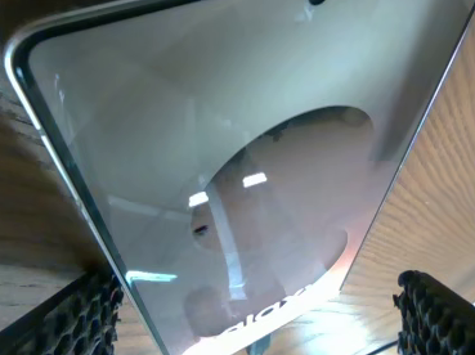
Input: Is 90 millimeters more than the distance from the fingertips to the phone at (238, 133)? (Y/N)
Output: Y
